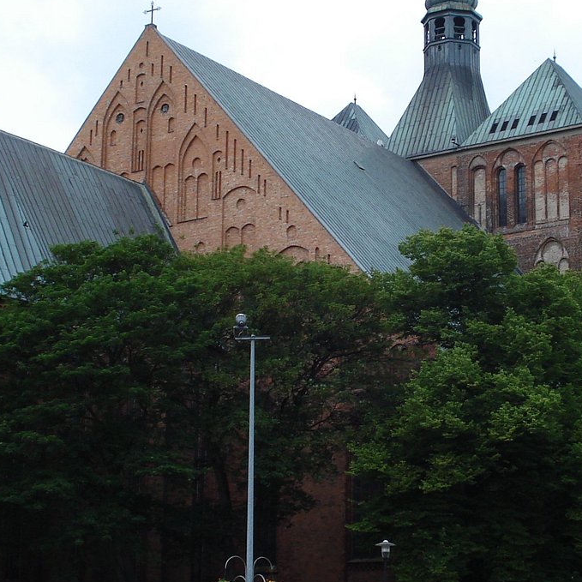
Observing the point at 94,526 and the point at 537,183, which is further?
the point at 537,183

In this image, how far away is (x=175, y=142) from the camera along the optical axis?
172 feet

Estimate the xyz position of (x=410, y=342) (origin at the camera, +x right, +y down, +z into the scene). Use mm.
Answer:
(3658, 1578, 42653)

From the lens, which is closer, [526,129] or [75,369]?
[75,369]

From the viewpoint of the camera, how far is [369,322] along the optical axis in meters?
40.5

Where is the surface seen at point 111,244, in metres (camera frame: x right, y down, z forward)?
(-5.15, -1.33, 40.21)

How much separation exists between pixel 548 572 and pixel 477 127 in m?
32.0

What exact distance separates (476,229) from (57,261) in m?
12.7

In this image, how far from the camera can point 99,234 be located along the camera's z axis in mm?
48255

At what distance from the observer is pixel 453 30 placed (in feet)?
225

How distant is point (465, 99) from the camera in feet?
222

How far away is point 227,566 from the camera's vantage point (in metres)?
40.4

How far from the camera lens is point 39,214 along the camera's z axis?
153 feet

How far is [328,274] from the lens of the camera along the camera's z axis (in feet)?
132

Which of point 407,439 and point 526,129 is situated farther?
point 526,129

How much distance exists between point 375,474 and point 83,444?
783 centimetres

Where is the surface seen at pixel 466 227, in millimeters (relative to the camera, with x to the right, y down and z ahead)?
(5264, -1902, 41570)

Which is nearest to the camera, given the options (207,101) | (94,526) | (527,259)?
(94,526)

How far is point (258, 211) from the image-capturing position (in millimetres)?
49491

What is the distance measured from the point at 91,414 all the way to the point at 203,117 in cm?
1704

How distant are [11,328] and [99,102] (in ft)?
66.4

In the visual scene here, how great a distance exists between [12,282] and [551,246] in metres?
29.5

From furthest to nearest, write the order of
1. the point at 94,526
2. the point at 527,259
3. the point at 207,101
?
the point at 527,259 > the point at 207,101 > the point at 94,526
